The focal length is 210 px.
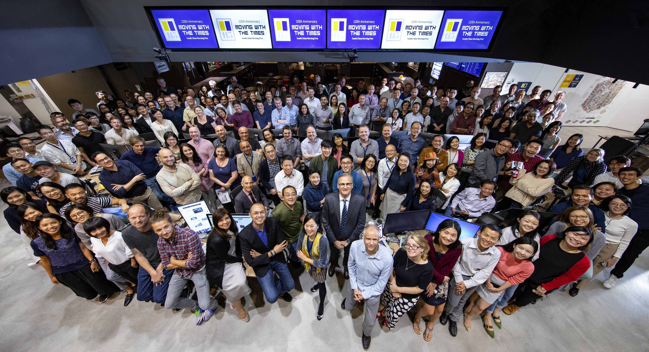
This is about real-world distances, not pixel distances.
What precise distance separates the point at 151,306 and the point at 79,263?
47.1 inches

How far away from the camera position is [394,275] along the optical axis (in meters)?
2.69

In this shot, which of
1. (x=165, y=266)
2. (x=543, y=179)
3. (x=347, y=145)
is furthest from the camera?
(x=347, y=145)

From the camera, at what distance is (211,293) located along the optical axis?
3613mm

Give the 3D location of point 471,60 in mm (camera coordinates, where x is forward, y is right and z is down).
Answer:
(5762, 3958, -3127)

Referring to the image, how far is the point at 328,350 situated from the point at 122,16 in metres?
8.27

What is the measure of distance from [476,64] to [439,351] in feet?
31.4

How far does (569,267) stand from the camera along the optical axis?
265 centimetres

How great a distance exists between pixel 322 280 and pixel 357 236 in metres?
0.84

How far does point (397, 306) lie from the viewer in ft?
9.14

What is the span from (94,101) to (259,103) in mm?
8461

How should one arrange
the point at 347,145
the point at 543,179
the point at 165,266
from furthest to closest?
the point at 347,145, the point at 543,179, the point at 165,266

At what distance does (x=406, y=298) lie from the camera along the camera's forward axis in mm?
2707

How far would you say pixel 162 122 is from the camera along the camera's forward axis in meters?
5.46

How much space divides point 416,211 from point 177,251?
327 centimetres

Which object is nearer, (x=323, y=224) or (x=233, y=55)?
(x=323, y=224)

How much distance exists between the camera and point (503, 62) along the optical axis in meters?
6.57

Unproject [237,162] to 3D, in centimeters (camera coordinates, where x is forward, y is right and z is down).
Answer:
(431, -175, -28)

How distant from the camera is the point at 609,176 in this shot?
12.5ft

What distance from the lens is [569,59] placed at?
428 centimetres

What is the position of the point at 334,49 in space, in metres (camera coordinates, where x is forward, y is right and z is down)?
(5.34, 0.24, -3.15)

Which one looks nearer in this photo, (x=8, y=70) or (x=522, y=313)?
(x=522, y=313)

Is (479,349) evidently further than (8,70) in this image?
No
